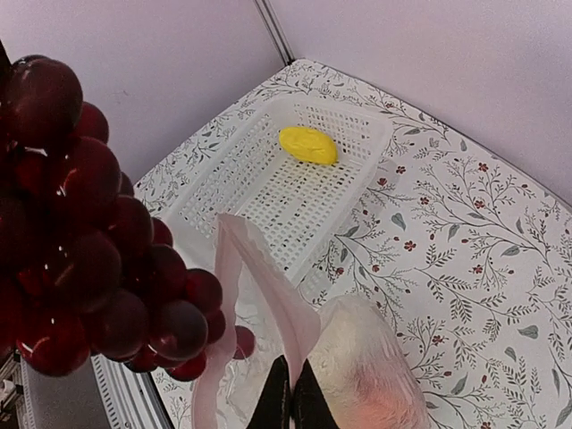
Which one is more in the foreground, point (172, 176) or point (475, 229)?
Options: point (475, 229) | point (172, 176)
point (475, 229)
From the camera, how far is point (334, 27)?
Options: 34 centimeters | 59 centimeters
59 centimeters
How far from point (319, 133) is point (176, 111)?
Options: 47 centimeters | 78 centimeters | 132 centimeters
47 centimeters
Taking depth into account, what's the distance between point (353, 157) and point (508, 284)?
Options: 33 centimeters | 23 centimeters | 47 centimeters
33 centimeters
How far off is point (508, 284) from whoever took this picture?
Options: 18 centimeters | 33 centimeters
33 centimeters
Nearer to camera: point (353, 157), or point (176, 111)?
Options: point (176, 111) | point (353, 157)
point (353, 157)
